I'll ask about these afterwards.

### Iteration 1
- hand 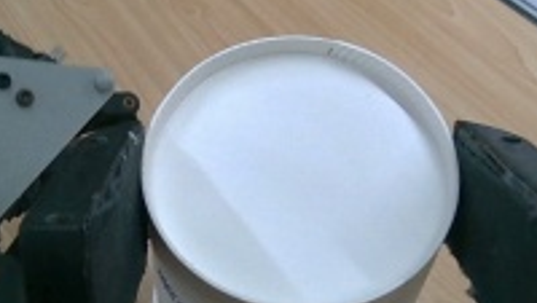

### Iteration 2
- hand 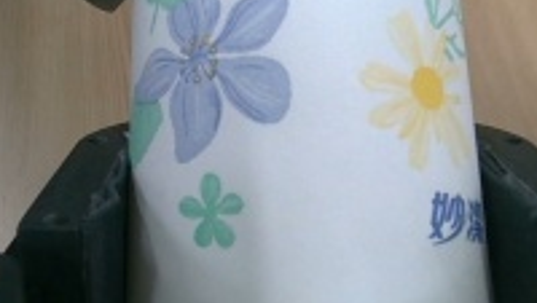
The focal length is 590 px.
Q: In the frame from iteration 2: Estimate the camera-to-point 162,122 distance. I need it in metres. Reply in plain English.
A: Close to 0.082 m.
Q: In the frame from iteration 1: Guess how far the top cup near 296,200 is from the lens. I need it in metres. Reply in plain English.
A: Its depth is about 0.090 m.
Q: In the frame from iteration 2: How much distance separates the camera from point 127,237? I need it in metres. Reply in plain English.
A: That's 0.086 m.
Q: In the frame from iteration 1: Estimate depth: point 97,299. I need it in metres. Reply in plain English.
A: Somewhere near 0.070 m.
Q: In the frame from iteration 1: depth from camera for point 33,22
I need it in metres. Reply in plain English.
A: 0.456 m from the camera.
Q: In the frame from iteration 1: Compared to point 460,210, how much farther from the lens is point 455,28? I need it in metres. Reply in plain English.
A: Point 455,28 is 0.351 m farther back.
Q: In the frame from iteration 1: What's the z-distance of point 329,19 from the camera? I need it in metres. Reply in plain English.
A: Close to 0.453 m.
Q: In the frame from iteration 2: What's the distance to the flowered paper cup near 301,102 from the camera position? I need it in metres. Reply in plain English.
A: It's roughly 0.076 m from the lens.
